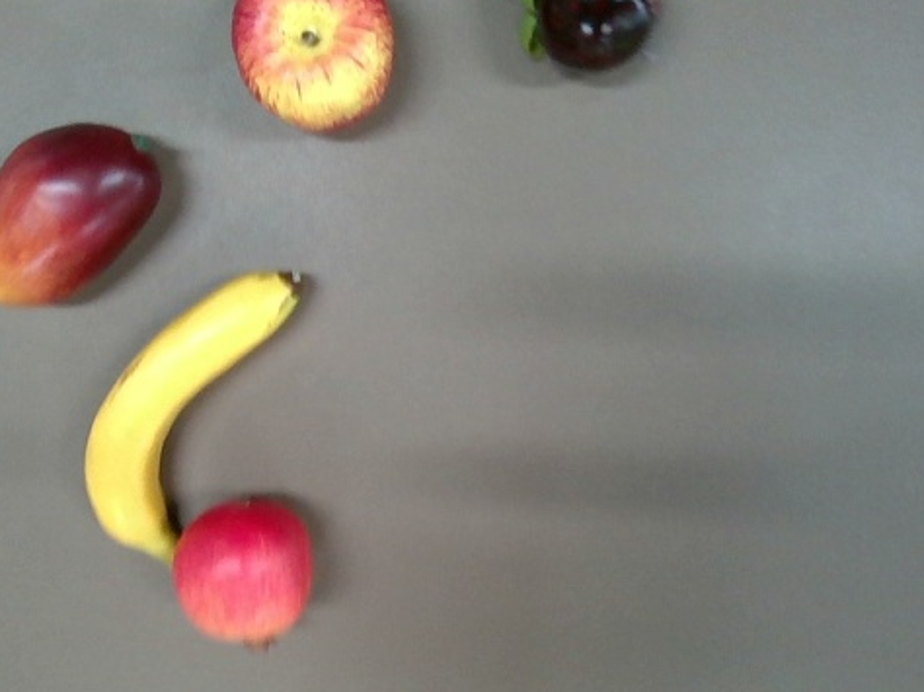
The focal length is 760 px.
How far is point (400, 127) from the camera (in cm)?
39.1
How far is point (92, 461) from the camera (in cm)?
41.8
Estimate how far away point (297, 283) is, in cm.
39.8
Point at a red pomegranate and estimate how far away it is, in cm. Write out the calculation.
Position in the image: (246, 570)
Opposite edges: (234, 642), (252, 499)
Size in the image = sqrt((252 - 234)^2 + (642 - 499)^2) = 144 px
True size ≈ 7.9 cm
Depth = focal length * true size / size in the image = 760 * 7.9 / 144 = 41.7 cm
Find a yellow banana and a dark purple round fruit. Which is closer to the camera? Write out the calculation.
Yellow banana: pixel (168, 410), depth ≈ 40.8 cm
Dark purple round fruit: pixel (595, 14), depth ≈ 32.7 cm
Comparison: 32.7 < 40.8
Answer: dark purple round fruit
